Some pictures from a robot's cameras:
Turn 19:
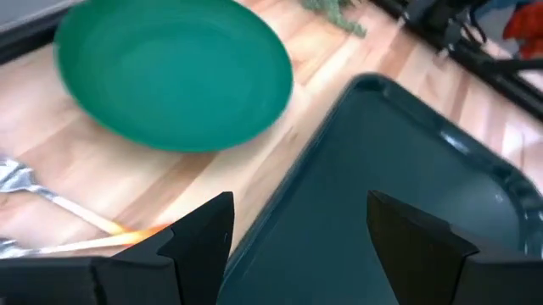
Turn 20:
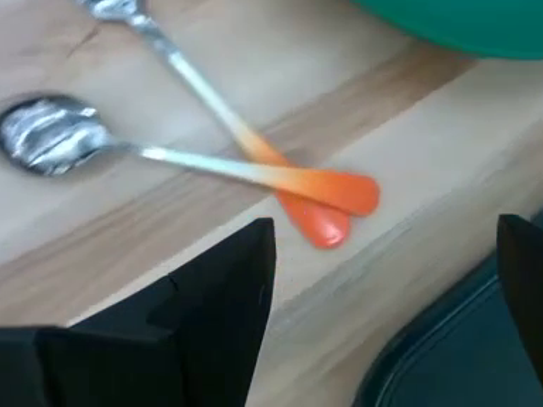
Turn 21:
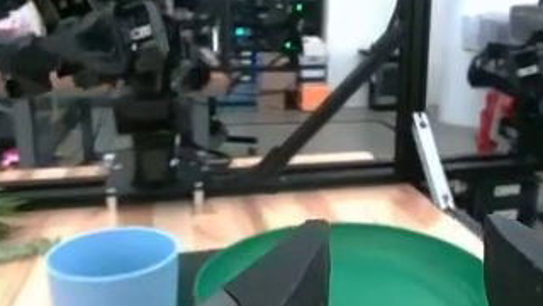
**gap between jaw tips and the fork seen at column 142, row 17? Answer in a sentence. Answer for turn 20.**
I estimate 0.179 metres.

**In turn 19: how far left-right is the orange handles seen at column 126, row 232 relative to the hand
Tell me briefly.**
0.147 metres left or so.

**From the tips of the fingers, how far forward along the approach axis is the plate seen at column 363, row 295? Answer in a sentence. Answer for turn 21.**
The plate seen at column 363, row 295 is 0.336 metres ahead.

